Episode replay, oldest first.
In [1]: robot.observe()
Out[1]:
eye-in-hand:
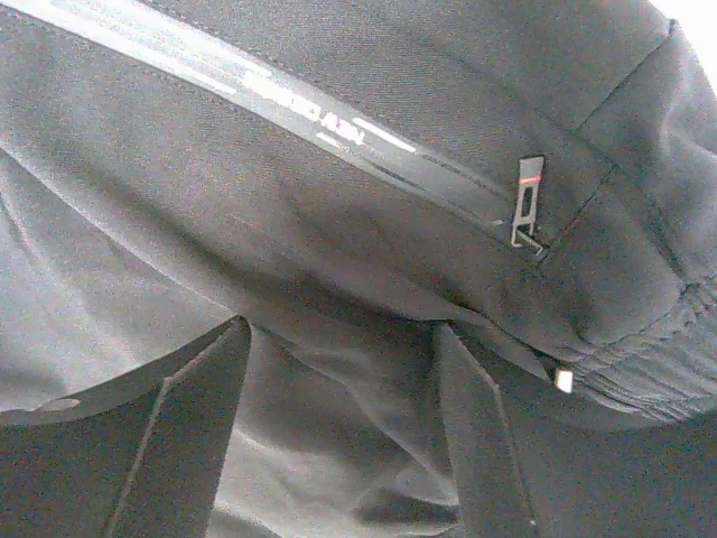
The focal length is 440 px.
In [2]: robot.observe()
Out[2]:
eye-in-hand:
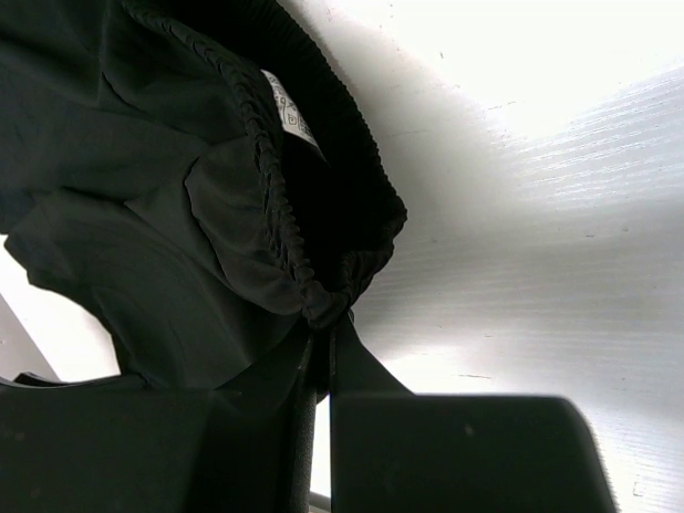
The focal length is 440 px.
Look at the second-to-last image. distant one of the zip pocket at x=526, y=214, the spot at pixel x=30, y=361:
the spot at pixel x=30, y=361
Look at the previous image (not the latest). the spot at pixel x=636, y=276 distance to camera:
11.3 centimeters
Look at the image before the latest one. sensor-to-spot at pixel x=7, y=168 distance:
13.8 centimeters
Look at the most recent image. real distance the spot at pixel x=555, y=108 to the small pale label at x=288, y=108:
10.6 centimeters
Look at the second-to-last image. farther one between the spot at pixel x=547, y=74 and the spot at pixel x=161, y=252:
the spot at pixel x=161, y=252
